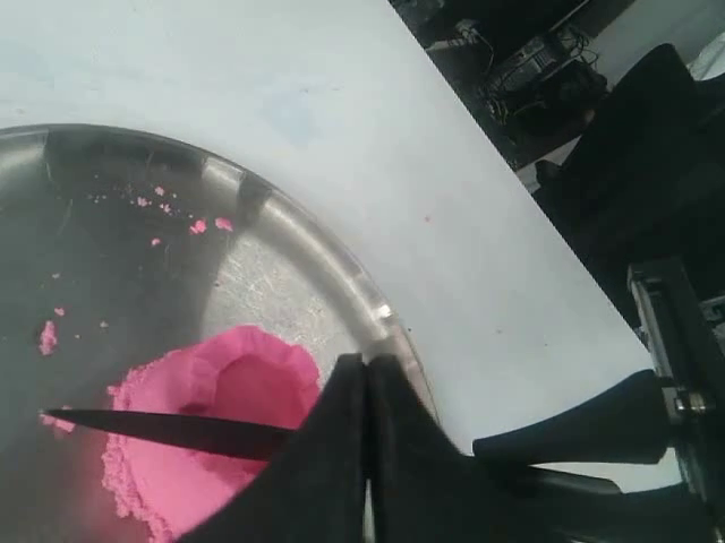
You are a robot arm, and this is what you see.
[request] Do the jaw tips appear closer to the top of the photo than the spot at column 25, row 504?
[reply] Yes.
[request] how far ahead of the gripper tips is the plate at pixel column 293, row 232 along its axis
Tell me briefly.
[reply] Close to 171mm.
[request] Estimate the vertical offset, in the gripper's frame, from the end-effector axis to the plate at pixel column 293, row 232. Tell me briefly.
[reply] It's 23mm down in the gripper's frame.
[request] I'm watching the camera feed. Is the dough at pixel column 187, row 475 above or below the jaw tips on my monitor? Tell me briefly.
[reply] In the shot, the dough at pixel column 187, row 475 is below the jaw tips.
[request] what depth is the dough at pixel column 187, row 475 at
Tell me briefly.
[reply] The dough at pixel column 187, row 475 sits about 175mm away.
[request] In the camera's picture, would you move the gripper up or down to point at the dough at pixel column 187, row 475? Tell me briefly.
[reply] Move the hand down.
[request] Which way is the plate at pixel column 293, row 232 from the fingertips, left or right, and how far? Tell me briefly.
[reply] I'd say 37mm to the left.
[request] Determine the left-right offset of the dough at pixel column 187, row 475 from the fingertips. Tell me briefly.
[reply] I'd say 56mm to the left.
